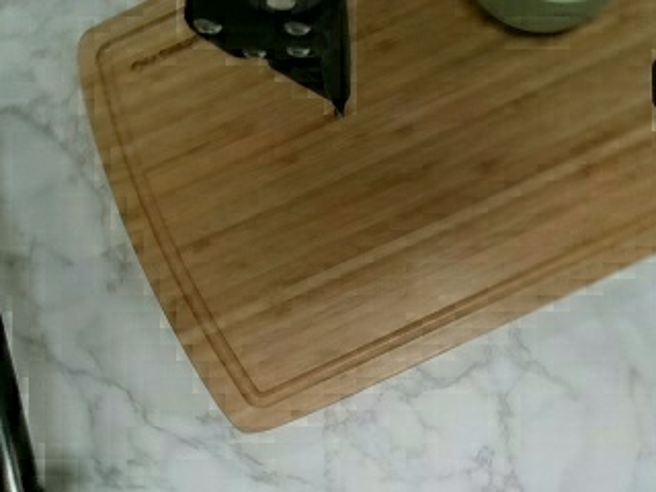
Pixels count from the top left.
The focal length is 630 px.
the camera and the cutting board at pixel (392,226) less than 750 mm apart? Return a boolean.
true
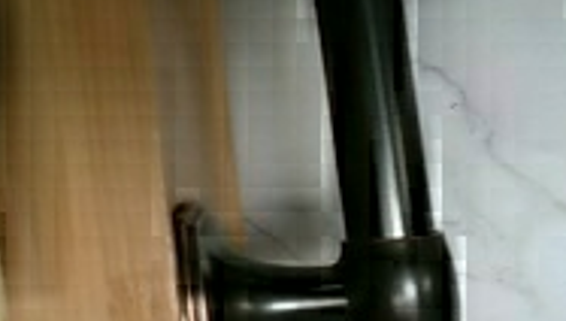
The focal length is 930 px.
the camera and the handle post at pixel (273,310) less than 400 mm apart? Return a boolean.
true
